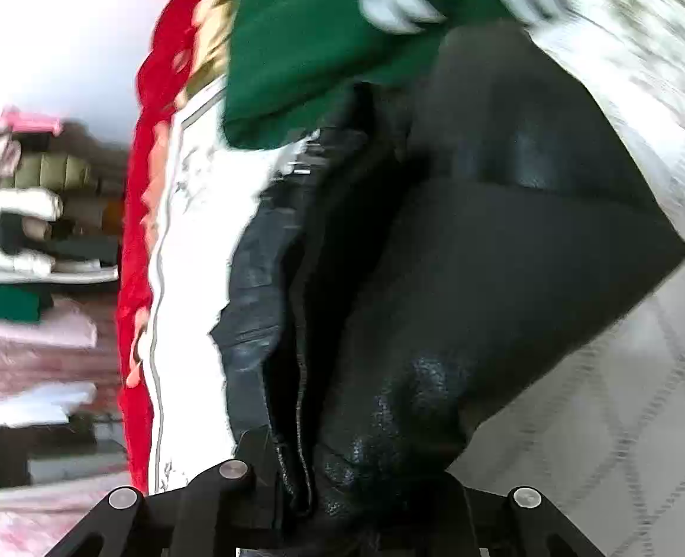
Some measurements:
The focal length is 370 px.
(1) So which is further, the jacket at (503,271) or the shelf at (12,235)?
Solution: the shelf
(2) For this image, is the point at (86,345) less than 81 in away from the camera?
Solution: yes
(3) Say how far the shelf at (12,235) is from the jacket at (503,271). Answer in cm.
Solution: roughly 158.8 cm
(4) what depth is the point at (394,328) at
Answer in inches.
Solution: roughly 2.8 in
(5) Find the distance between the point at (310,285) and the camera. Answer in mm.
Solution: roughly 78 mm
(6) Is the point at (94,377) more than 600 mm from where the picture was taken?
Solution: yes
